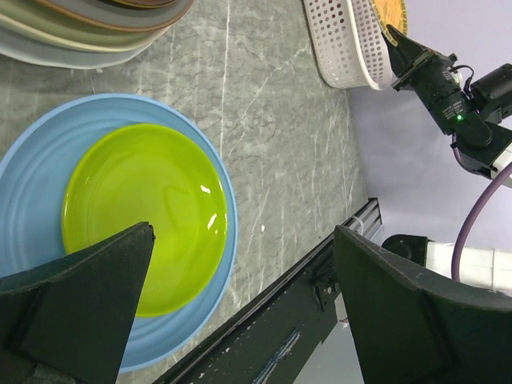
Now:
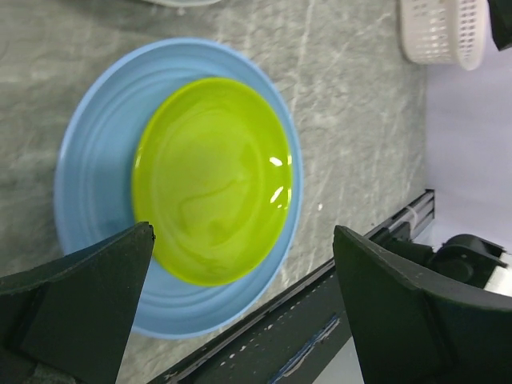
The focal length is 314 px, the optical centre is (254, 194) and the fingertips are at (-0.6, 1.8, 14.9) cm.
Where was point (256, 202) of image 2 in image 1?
[194, 230]
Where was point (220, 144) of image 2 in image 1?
[150, 182]
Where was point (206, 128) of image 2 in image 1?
[135, 169]
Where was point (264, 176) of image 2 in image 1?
[198, 206]
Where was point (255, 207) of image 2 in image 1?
[194, 235]
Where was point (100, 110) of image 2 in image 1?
[24, 167]
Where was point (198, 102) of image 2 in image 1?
[124, 146]
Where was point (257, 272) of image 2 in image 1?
[203, 297]
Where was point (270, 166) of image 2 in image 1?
[202, 196]
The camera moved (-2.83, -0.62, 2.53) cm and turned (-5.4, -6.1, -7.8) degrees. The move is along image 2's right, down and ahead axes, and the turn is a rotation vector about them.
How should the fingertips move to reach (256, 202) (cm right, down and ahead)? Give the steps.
Same point in image 1: (194, 230)
Lens distortion: small
With the camera's turn undone = (194, 230) rotated by (5.4, 6.1, 7.8) degrees = (226, 194)
Parallax in x = 226 - 256 = -30 px
Pixels from centre = 226 - 254 = -28 px
Depth = (focal length * move right - pixels from centre * move ahead) / parallax = (314 * (-2.83) - (-28) * 2.53) / (-30) = (-888.62 - (-70.84)) / (-30) = -817.78 / (-30) = 27.3 cm
Right of the camera = (x - centre x) * depth / focal length = (256 - 254) * 27.3 / 314 = 0.2 cm
Down from the camera = (y - centre y) * depth / focal length = (202 - 194) * 27.3 / 314 = 0.7 cm
From the fingertips = (right, down, depth) - fingertips = (0.2, 0.7, 27.3) - (-0.6, 1.8, 14.9) = (0.8, -1.1, 12.4) cm
Would closing now pinch that exact spot? no
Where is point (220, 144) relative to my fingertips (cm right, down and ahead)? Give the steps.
Same point in image 1: (150, 182)
Lens distortion: small
With the camera's turn undone = (150, 182) rotated by (5.4, 6.1, 7.8) degrees = (190, 141)
Parallax in x = 190 - 220 = -30 px
Pixels from centre = 190 - 254 = -64 px
Depth = (focal length * move right - pixels from centre * move ahead) / parallax = (314 * (-2.83) - (-64) * 2.53) / (-30) = (-888.62 - (-161.92)) / (-30) = -726.7 / (-30) = 24.2 cm
Right of the camera = (x - centre x) * depth / focal length = (220 - 254) * 24.2 / 314 = -2.6 cm
Down from the camera = (y - centre y) * depth / focal length = (144 - 194) * 24.2 / 314 = -3.9 cm
From the fingertips = (right, down, depth) - fingertips = (-2.6, -3.9, 24.2) - (-0.6, 1.8, 14.9) = (-2.0, -5.7, 9.3) cm
Would closing now pinch that exact spot? no
